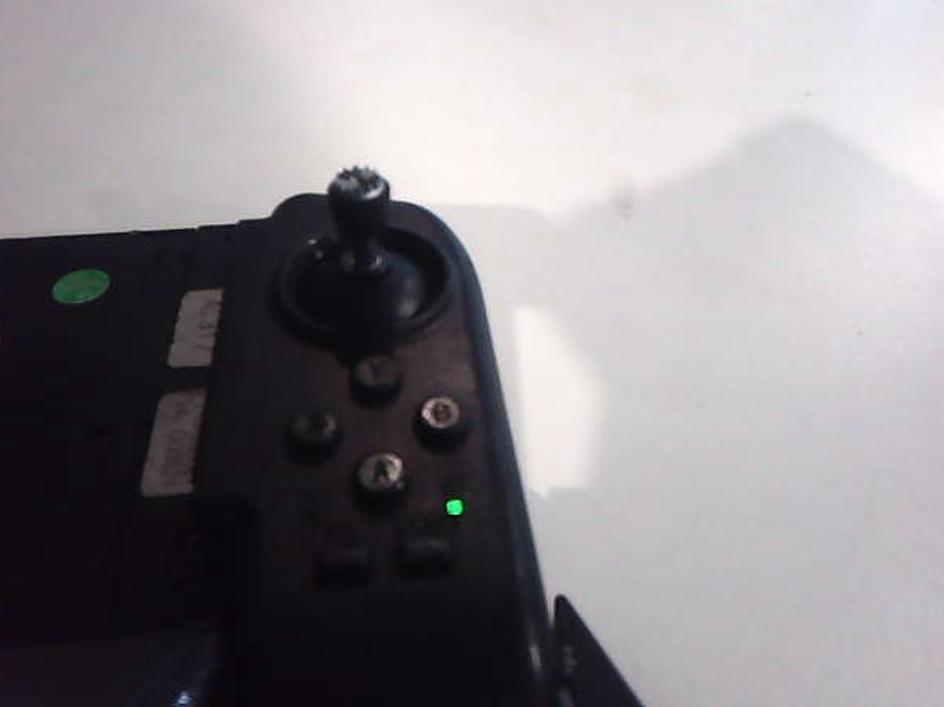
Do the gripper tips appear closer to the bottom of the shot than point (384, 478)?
yes
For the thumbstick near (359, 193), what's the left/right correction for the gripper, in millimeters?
7 left
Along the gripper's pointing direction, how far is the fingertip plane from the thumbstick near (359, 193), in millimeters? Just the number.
38
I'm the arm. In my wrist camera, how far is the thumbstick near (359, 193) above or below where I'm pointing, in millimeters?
42 up
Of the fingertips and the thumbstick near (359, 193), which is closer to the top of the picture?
the thumbstick near (359, 193)
